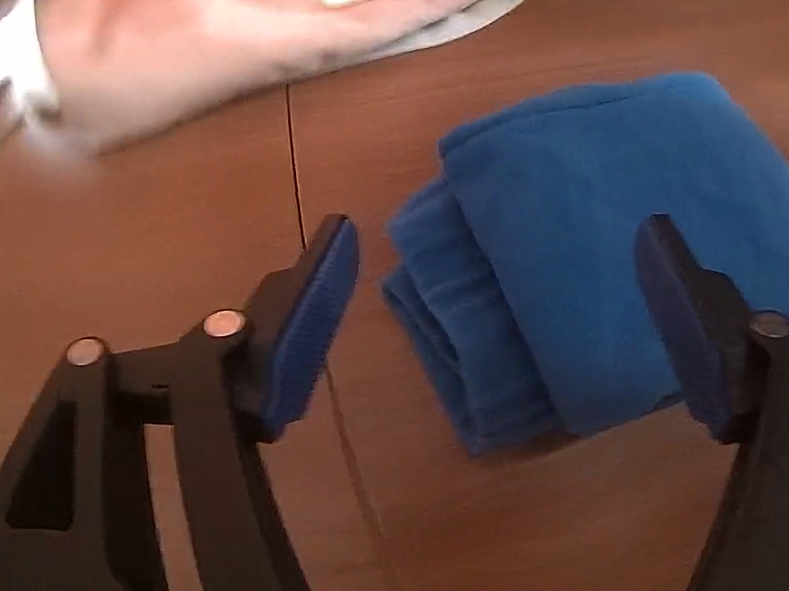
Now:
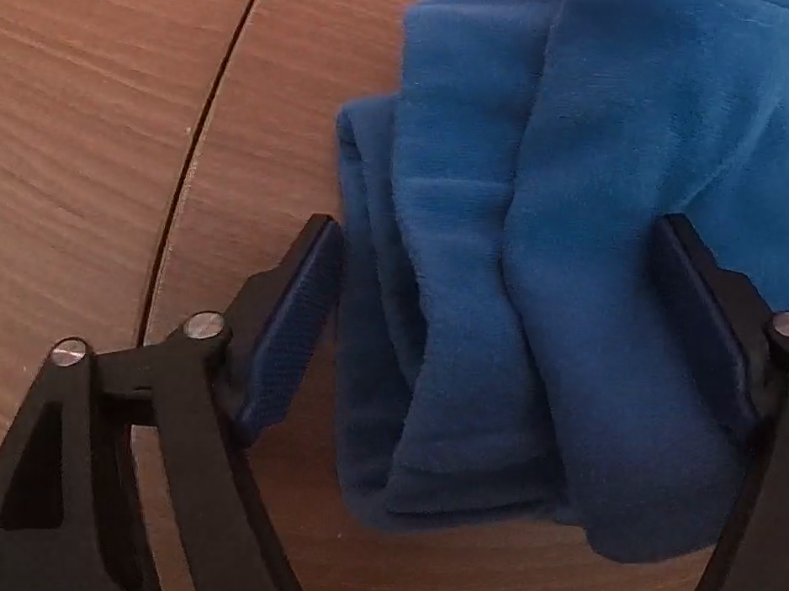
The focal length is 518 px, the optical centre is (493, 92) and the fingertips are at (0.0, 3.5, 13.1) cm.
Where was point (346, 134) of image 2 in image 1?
[388, 292]
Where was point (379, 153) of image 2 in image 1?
[404, 296]
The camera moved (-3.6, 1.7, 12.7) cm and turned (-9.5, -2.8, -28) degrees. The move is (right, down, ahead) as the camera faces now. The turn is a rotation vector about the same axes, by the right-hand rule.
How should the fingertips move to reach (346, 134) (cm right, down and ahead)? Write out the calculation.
Same point in image 1: (388, 292)
Lens distortion: too large to triangulate
Depth ≈ 14.0 cm
Right of the camera = (x − centre x) × depth / focal length = (346 − 493) × 14.0 / 518 = -4.0 cm
Down from the camera = (y − centre y) × depth / focal length = (134 − 92) × 14.0 / 518 = 1.1 cm
Offset = (right, down, depth) − fingertips = (-4.0, 1.1, 14.0) − (0.0, 3.5, 13.1) = (-4.0, -2.4, 0.9) cm
If I closed now, would that point be between the fingertips? no
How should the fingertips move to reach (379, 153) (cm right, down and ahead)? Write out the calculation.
Same point in image 1: (404, 296)
Lens distortion: small
Corrected for the turn = (404, 296) rotated by (9.5, 2.8, 28) degrees = (371, 148)
Shift in x = 371 − 379 = -8 px, too small to triangulate
Depth ≈ 13.3 cm
Right of the camera = (x − centre x) × depth / focal length = (379 − 493) × 13.3 / 518 = -2.9 cm
Down from the camera = (y − centre y) × depth / focal length = (153 − 92) × 13.3 / 518 = 1.6 cm
Offset = (right, down, depth) − fingertips = (-2.9, 1.6, 13.3) − (0.0, 3.5, 13.1) = (-2.9, -1.9, 0.2) cm
If I closed now, would that point be between the fingertips? maybe
